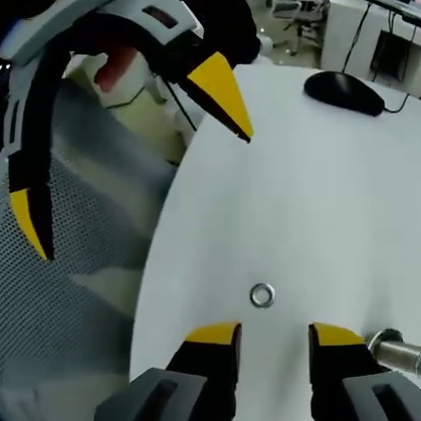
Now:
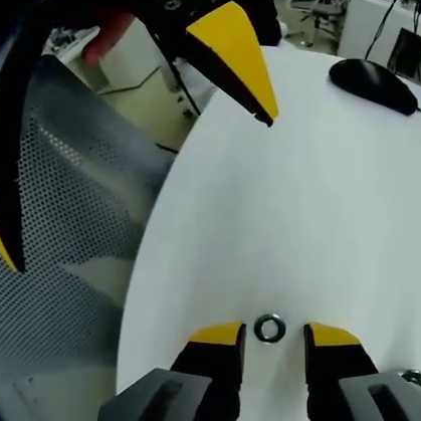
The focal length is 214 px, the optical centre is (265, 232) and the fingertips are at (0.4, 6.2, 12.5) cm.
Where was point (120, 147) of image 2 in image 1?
[131, 161]
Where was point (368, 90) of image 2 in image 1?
[339, 99]
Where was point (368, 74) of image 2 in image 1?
[338, 84]
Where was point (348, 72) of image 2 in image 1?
[320, 84]
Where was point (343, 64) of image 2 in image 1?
[316, 77]
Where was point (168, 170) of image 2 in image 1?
[171, 181]
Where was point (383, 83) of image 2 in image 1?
[352, 91]
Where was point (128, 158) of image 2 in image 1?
[138, 171]
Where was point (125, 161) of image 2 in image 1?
[135, 174]
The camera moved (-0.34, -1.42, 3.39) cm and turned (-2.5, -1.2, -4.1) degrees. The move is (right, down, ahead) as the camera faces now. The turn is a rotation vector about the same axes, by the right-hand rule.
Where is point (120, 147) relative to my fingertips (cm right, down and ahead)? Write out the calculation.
Match in image 1: (131, 161)
Lens distortion: too large to triangulate
Depth ≈ 13.1 cm
Right of the camera ≈ -11.6 cm
Down from the camera ≈ -6.8 cm
Offset = (right, down, depth) - fingertips = (-11.6, -6.8, 13.1) - (0.4, 6.2, 12.5) = (-12.0, -13.0, 0.6) cm
Between the fingers? no
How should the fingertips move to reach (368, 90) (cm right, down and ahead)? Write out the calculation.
Match in image 1: (339, 99)
Lens distortion: too large to triangulate
Depth ≈ 17.6 cm
Right of the camera ≈ 11.2 cm
Down from the camera ≈ -15.5 cm
Offset = (right, down, depth) - fingertips = (11.2, -15.5, 17.6) - (0.4, 6.2, 12.5) = (10.8, -21.7, 5.1) cm
Between the fingers? no
